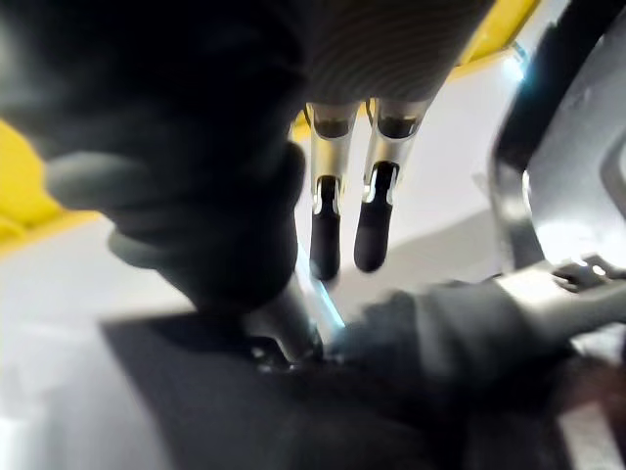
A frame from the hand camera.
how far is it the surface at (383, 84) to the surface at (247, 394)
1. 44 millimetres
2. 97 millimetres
2
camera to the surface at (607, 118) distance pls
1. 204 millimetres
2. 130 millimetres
1
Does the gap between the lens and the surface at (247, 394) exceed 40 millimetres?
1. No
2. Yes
2
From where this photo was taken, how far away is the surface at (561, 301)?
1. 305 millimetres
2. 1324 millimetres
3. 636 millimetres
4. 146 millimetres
4
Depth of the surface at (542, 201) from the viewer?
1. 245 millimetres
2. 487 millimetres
1
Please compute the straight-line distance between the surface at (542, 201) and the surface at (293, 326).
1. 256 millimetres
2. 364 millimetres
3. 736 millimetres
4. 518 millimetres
1
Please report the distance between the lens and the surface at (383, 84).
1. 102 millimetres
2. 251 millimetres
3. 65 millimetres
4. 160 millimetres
3
